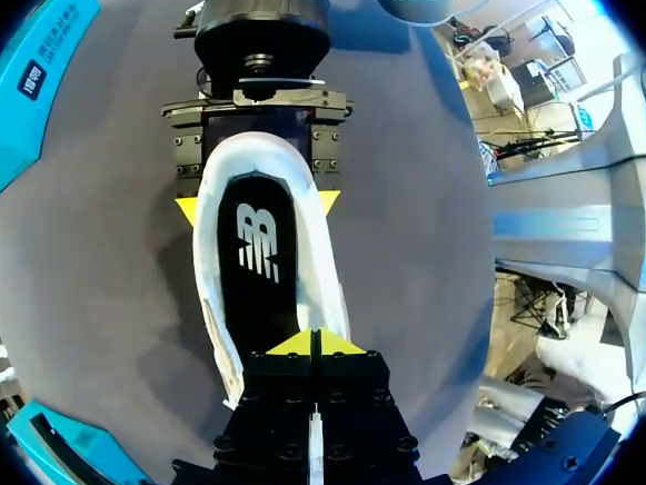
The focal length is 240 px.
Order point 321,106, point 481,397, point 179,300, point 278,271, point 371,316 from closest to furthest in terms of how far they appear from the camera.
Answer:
point 321,106 → point 278,271 → point 179,300 → point 371,316 → point 481,397

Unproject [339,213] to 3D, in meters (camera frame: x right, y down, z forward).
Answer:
(0.016, -0.028, 0.225)

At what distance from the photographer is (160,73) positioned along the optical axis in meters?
0.165

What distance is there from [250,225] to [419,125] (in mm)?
236

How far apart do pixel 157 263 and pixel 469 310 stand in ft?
1.279

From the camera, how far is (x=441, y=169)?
26.0cm

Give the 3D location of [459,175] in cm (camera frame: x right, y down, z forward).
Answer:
(18.5, -9.0, 26.9)

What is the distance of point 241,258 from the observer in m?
0.158

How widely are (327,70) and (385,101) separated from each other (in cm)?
7.7

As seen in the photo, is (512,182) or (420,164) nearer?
(420,164)

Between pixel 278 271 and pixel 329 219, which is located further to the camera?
pixel 329 219

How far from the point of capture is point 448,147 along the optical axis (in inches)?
10.38

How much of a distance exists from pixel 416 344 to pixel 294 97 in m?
0.288

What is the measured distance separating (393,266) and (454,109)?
25.4 centimetres

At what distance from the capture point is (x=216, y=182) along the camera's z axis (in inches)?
4.11

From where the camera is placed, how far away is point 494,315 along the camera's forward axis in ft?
4.572

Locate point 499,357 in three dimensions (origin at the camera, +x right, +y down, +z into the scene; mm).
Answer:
(1604, 1044, 1485)

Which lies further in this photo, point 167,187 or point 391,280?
point 391,280

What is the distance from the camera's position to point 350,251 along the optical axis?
0.229 m

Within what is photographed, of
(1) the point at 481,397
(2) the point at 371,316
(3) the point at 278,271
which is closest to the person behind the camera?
(3) the point at 278,271

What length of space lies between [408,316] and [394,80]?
0.293 meters

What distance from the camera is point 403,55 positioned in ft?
0.802

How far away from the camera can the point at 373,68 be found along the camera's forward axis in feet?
0.760
